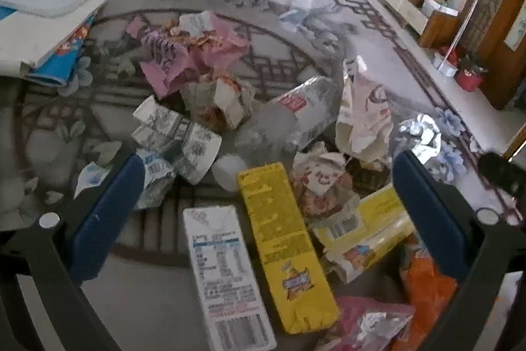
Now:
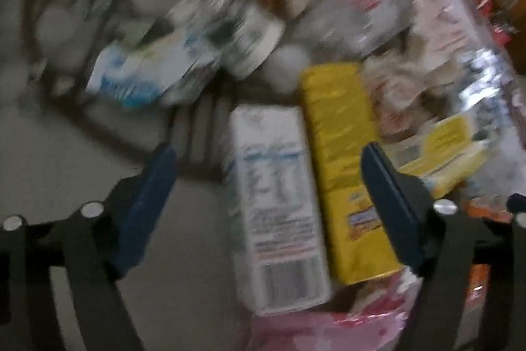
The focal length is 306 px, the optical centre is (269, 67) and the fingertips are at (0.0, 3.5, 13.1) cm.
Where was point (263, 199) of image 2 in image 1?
[211, 273]
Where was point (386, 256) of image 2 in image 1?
[320, 310]
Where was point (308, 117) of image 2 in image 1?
[246, 209]
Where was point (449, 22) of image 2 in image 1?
[378, 102]
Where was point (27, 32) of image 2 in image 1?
[19, 151]
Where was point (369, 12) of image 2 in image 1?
[297, 113]
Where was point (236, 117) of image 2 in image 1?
[185, 216]
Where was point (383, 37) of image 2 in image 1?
[316, 130]
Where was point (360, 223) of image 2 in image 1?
[294, 286]
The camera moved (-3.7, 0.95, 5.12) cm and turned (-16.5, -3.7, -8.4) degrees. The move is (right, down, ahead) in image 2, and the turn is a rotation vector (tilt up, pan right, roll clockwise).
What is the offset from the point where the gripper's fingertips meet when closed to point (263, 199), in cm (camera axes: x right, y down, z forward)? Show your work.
Match in image 1: (211, 273)
Lens distortion: too large to triangulate
Depth by eye ~ 13.8 cm
Right of the camera ~ -0.3 cm
Down from the camera ~ 6.3 cm
Offset = (right, down, depth) - fingertips = (-0.3, 6.3, 13.8) - (0.0, 3.5, 13.1) = (-0.3, 2.8, 0.7) cm
Between the fingers? no
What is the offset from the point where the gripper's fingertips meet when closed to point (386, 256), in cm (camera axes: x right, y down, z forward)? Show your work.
Match in image 1: (320, 310)
Lens distortion: too large to triangulate
Depth by eye ~ 13.2 cm
Right of the camera ~ 6.2 cm
Down from the camera ~ 10.1 cm
Offset = (right, down, depth) - fingertips = (6.2, 10.1, 13.2) - (0.0, 3.5, 13.1) = (6.2, 6.6, 0.1) cm
Between the fingers? no
